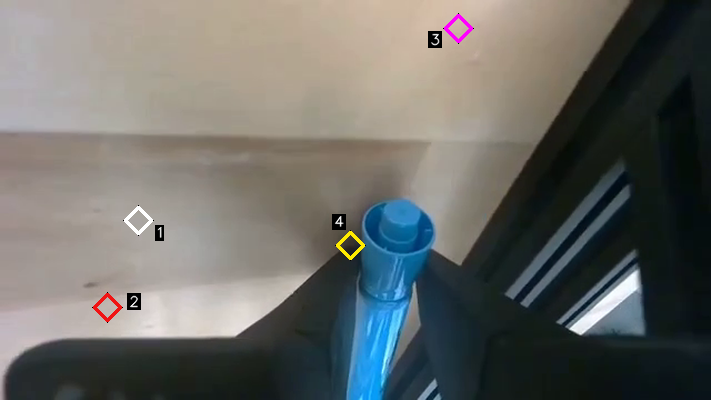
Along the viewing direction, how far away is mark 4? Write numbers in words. Four inches
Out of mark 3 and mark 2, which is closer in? Mark 3
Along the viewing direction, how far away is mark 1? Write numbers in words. Three inches
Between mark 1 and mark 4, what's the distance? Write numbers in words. Two inches
